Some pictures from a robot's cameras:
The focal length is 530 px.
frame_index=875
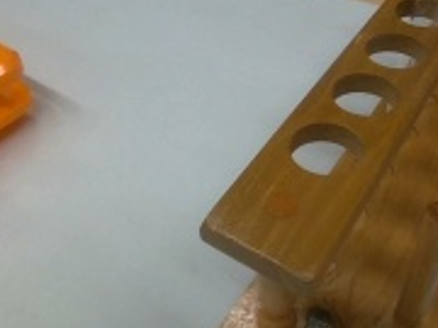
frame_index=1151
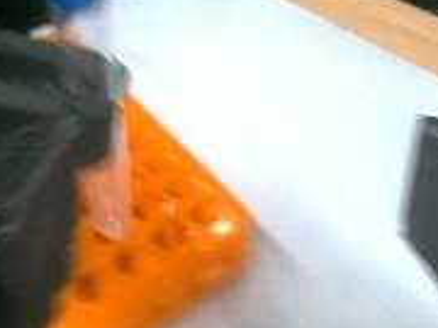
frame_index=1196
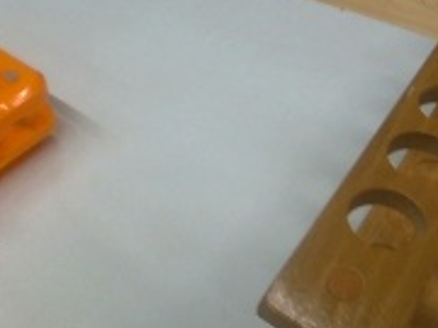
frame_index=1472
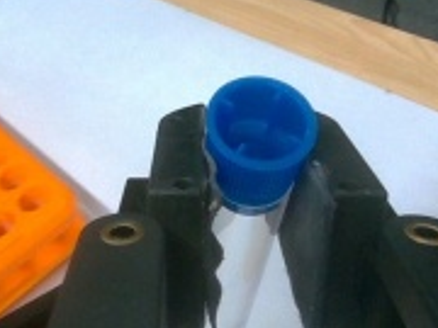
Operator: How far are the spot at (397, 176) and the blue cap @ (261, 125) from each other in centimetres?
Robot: Measured in 3D, the distance from the spot at (397, 176) to the blue cap @ (261, 125) is 27.2 cm.
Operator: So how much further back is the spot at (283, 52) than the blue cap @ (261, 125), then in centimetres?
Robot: With the blue cap @ (261, 125) set to zero depth, the spot at (283, 52) sits at 34.4 cm.
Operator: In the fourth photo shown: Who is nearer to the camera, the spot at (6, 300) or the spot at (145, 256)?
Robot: Between the spot at (6, 300) and the spot at (145, 256), the lens is nearest to the spot at (145, 256).
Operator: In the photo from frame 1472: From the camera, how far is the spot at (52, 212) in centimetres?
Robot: From the lens, the spot at (52, 212) is about 27.3 cm away.
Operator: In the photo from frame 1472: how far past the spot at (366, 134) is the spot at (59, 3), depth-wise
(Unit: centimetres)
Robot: The distance from the camera to the spot at (59, 3) minus the distance to the spot at (366, 134) comes out to 15.7 cm.
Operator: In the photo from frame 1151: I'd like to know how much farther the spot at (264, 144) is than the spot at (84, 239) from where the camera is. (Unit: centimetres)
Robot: Compared with the spot at (84, 239), the spot at (264, 144) is farther from the lens by 10.4 cm.
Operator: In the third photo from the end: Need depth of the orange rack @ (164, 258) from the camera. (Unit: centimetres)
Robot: The estimated depth of the orange rack @ (164, 258) from the camera is 25.5 cm.
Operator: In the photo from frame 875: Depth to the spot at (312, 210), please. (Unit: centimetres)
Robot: The distance between the camera and the spot at (312, 210) comes out to 15.1 cm.
